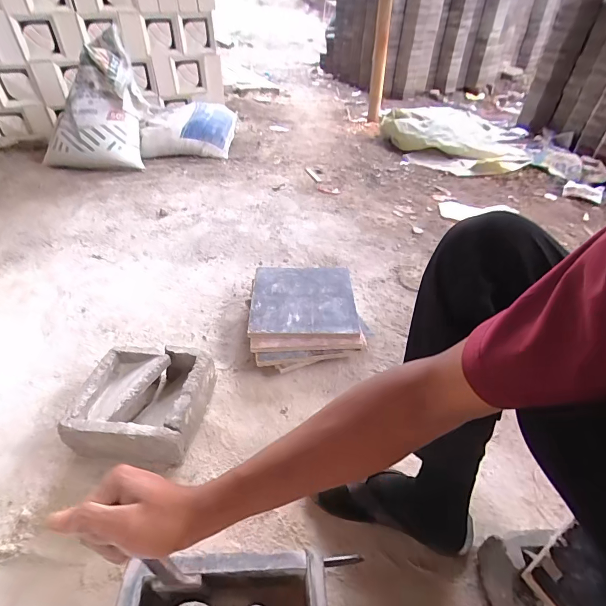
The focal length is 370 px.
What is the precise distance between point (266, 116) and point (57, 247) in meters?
1.583

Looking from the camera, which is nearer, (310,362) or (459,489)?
(459,489)

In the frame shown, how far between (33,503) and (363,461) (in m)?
0.583

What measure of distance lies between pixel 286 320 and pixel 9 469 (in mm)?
571

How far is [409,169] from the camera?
1.966m

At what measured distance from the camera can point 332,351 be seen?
0.821 metres

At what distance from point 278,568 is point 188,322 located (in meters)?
0.610

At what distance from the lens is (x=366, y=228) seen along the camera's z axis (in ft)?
4.436

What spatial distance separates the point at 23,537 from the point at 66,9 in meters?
1.915

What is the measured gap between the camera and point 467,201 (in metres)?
1.697

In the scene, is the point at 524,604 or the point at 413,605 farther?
the point at 413,605

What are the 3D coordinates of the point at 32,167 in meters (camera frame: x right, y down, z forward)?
(-1.178, -0.588, 1.598)

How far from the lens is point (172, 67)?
1.780 m

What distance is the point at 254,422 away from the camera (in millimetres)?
737

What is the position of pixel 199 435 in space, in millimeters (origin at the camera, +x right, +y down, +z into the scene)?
(-200, 256, 708)

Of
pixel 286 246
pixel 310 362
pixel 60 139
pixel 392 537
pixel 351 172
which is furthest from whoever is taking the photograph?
pixel 351 172

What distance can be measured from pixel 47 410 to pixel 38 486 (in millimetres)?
151

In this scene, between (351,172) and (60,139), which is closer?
(60,139)

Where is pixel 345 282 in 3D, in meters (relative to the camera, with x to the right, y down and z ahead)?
(0.111, -0.054, 0.954)

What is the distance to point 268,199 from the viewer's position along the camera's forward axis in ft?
4.774

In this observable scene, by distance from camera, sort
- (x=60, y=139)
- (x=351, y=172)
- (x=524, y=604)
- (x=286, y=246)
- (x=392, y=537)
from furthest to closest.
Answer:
(x=351, y=172) > (x=60, y=139) > (x=286, y=246) > (x=392, y=537) > (x=524, y=604)

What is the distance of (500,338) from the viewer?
0.280 m

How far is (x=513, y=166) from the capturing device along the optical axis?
78.96 inches
